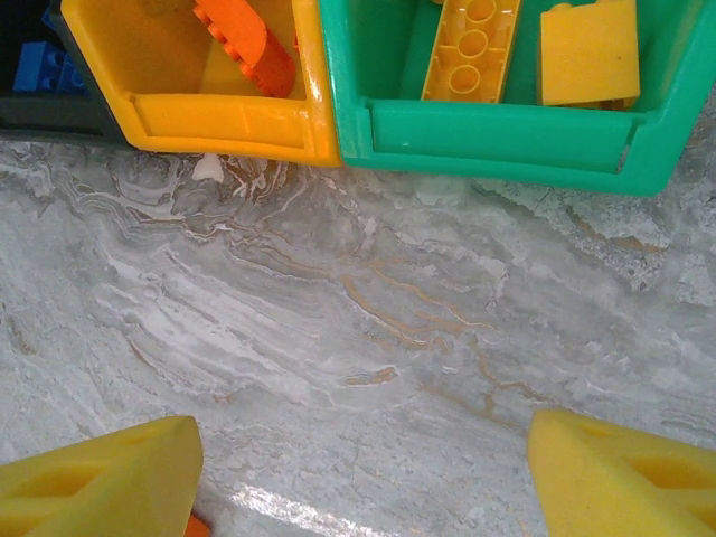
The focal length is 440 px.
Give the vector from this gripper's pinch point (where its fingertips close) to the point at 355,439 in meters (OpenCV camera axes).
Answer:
(-0.003, 0.043, 0.107)

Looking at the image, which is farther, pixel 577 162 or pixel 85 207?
pixel 85 207

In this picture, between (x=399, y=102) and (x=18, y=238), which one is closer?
(x=399, y=102)

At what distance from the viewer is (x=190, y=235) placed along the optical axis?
9.68 inches

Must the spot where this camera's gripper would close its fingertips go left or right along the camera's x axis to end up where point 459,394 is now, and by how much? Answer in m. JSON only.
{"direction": "right", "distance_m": 0.042}

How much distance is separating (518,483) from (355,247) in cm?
12.4

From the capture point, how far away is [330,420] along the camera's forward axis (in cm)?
20.5

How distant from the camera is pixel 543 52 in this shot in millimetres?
163

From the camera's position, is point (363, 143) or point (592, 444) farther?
point (363, 143)

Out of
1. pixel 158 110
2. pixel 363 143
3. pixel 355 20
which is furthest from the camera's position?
pixel 158 110

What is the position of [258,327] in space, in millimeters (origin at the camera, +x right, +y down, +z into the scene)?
(-52, 30, 224)

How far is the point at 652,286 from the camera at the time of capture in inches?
6.72

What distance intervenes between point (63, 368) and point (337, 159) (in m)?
0.215

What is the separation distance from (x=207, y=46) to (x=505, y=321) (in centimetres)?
22.3

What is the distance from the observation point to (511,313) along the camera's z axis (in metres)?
0.186

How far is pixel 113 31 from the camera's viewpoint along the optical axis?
7.78 inches

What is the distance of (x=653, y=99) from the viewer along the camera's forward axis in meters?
0.139

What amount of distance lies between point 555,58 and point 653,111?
1.68 inches

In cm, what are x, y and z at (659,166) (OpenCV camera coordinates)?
(9.9, -3.4, 14.3)

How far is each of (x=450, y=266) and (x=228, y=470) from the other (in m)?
0.149

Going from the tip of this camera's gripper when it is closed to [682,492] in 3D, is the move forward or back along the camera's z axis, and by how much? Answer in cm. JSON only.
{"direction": "back", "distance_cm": 3.4}

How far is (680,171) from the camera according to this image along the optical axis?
0.173 m

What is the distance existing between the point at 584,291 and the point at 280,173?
0.515 ft

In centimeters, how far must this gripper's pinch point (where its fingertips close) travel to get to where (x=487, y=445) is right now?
11.0

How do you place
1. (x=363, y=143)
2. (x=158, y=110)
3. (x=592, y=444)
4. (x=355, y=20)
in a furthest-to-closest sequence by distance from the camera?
(x=158, y=110) → (x=363, y=143) → (x=355, y=20) → (x=592, y=444)

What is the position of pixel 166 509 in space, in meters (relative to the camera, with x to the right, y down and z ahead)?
(-0.036, 0.044, 0.079)

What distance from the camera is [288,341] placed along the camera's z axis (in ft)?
0.714
